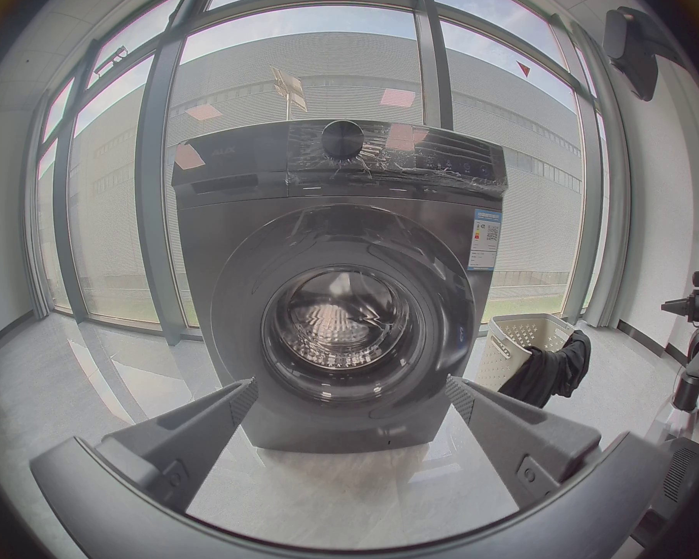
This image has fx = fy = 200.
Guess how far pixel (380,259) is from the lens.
~29 cm

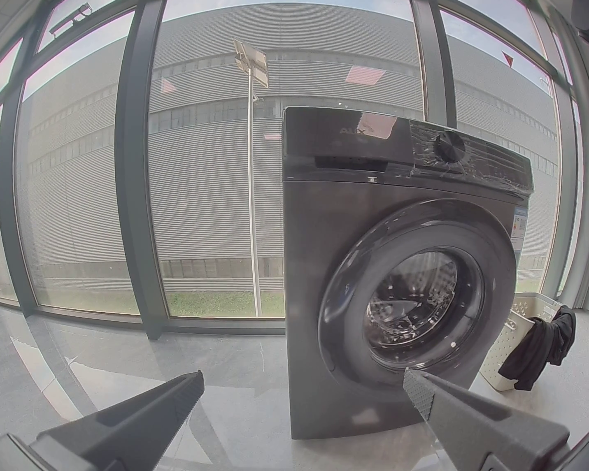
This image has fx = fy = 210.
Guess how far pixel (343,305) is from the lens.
~34 cm

